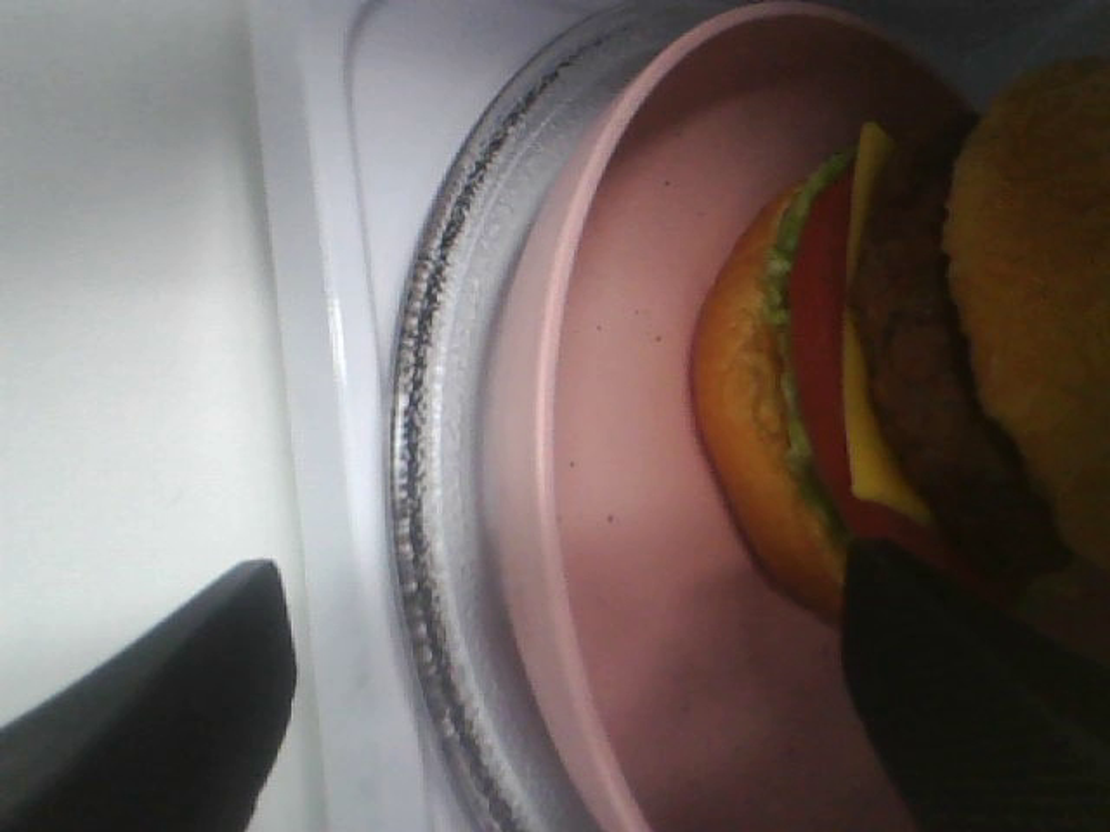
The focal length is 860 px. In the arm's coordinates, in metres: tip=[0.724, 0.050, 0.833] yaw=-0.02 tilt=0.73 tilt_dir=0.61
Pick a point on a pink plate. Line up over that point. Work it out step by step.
Pink plate: pixel (642, 434)
Spot straight below the gripper: (521, 599)
Offset right in the image ≈ 0.049 m
Offset up in the image ≈ 0.024 m
Image right, in the arm's axes = (cos(yaw), sin(yaw)) = (cos(-0.02), sin(-0.02)) = (1.000, -0.020)
Image up, in the arm's axes = (-sin(yaw), cos(yaw)) = (0.020, 1.000)
Move = offset right · image right + offset up · image up = 0.049 · (1.000, -0.020) + 0.024 · (0.020, 1.000) = (0.049, 0.023) m
New position = tip + move = (0.724, 0.050) + (0.049, 0.023) = (0.773, 0.073) m
Distance to move = √(0.049² + 0.023²) = 0.054 m
Lined up before moving (within 0.02 m)? 0.054 ≥ 0.02, so no
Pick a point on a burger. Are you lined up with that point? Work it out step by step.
Burger: pixel (868, 380)
Spot straight below the gripper: (521, 599)
Offset right in the image ≈ 0.066 m
Offset up in the image ≈ 0.034 m
Image right, in the arm's axes = (cos(yaw), sin(yaw)) = (cos(-0.02), sin(-0.02)) = (1.000, -0.020)
Image up, in the arm's axes = (-sin(yaw), cos(yaw)) = (0.020, 1.000)
Move = offset right · image right + offset up · image up = 0.066 · (1.000, -0.020) + 0.034 · (0.020, 1.000) = (0.067, 0.033) m
New position = tip + move = (0.724, 0.050) + (0.067, 0.033) = (0.791, 0.083) m
Distance to move = √(0.067² + 0.033²) = 0.075 m
Lined up (within 0.02 m)? 0.075 ≥ 0.02, so no
